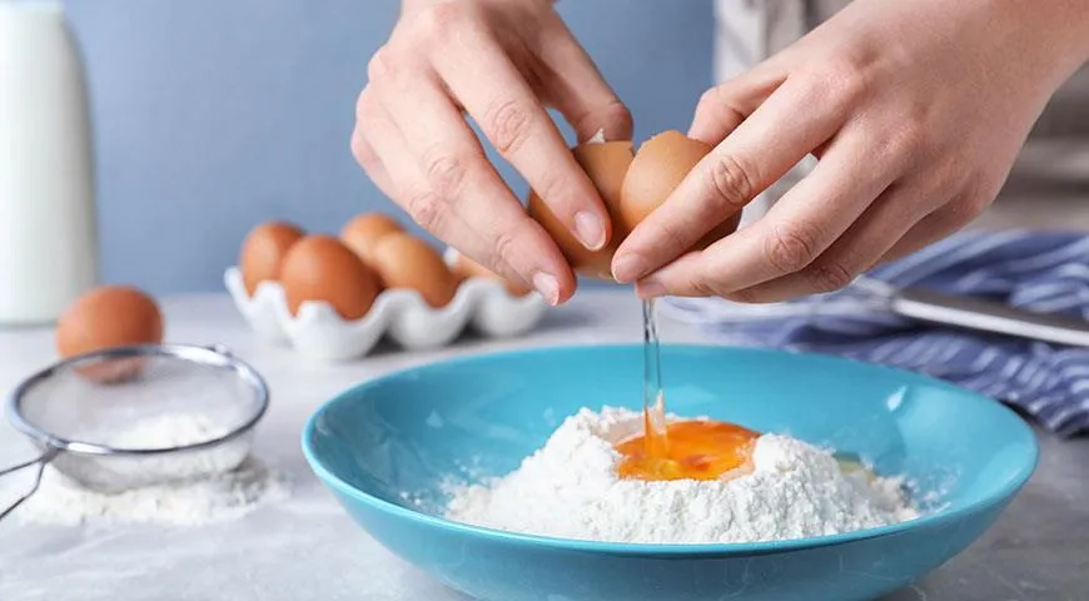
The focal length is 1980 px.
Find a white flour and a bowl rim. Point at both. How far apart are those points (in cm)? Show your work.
White flour: pixel (675, 505), depth ≈ 63.7 cm
Bowl rim: pixel (671, 549), depth ≈ 57.4 cm
Difference across the image ≈ 0.8 cm
Depth difference = 63.7 − 57.4 = 6.3 cm
Distance = √(difference across the image² + depth difference²) = √(0.8² + 6.3²) = 6.4 cm
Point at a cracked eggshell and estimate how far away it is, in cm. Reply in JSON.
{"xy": [608, 189], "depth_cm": 68.6}
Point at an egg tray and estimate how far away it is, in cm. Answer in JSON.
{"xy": [386, 317], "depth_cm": 97.3}
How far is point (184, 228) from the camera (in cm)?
133.0
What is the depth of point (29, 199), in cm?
105.8
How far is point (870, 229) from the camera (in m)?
0.66
